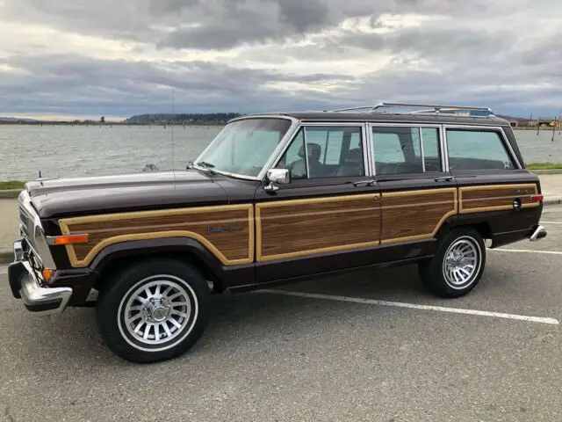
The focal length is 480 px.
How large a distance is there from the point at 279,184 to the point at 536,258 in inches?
191

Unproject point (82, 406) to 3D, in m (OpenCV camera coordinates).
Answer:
(-1.32, 1.30, 3.19)

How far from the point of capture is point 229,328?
4488 millimetres

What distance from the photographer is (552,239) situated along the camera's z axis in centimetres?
818

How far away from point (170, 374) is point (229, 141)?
2372mm

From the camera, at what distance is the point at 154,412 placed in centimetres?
312

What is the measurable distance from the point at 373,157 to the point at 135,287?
101 inches

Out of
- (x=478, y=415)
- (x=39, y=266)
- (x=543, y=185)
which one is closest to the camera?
(x=478, y=415)

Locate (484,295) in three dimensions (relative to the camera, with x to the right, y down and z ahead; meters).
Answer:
(2.29, 0.95, 5.41)

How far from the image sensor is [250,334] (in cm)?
436

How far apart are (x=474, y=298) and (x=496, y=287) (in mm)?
600

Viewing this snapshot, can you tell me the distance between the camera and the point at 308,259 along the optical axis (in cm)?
434

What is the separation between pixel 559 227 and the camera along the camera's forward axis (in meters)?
9.25

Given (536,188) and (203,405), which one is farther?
(536,188)

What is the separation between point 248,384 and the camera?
3477 millimetres

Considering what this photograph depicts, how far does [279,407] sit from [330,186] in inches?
79.3

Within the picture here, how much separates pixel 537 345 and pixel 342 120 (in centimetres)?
262

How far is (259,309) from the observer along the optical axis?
4.99 m

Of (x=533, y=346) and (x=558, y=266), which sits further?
(x=558, y=266)

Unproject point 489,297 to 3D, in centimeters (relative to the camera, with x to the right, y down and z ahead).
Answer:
(232, 96, 535)

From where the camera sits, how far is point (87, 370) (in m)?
3.68

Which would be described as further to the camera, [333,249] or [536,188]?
[536,188]

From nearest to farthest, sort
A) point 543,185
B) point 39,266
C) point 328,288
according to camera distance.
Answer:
1. point 39,266
2. point 328,288
3. point 543,185
